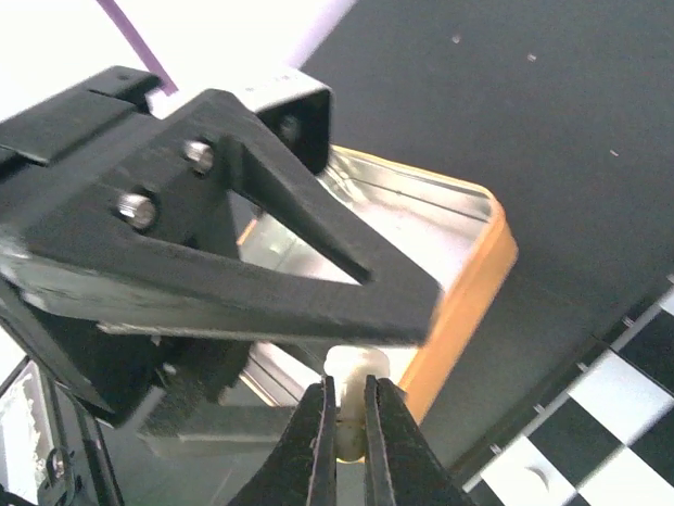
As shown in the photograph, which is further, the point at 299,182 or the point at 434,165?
the point at 434,165

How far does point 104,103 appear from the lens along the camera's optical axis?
102 mm

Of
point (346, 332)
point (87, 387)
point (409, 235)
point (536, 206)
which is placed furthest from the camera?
point (409, 235)

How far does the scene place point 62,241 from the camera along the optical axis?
0.240ft

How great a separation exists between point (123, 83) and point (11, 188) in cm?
4.2

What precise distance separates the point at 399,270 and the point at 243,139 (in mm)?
50

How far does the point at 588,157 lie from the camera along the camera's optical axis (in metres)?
0.284

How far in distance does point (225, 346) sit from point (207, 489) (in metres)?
0.246

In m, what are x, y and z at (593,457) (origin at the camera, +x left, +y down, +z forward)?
(-0.123, 0.098, 0.201)

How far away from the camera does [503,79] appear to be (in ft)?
1.156

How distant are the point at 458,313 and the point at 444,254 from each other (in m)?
0.068

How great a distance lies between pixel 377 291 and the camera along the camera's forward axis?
0.287ft

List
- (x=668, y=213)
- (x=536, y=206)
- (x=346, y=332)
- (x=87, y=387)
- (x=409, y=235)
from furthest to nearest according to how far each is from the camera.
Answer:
(x=409, y=235) > (x=536, y=206) > (x=668, y=213) > (x=87, y=387) > (x=346, y=332)

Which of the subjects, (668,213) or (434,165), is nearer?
(668,213)

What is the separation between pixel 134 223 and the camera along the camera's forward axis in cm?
8.4

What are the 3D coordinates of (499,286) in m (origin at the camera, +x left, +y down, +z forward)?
(-0.106, 0.022, 0.277)

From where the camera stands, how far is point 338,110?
0.449 m

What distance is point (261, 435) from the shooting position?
12.1 cm

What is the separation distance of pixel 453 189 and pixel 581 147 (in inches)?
4.04

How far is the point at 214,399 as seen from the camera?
13.5 cm

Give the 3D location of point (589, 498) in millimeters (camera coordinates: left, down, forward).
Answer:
(-118, 114, 195)

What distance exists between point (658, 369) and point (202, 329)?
222 mm

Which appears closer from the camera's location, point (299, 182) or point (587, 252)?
point (299, 182)
